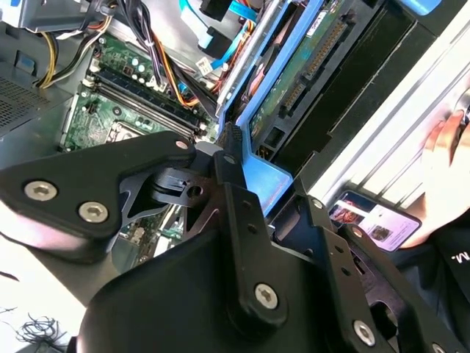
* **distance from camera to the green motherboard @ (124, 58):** 0.344 meters
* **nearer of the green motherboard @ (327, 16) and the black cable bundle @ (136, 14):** the green motherboard
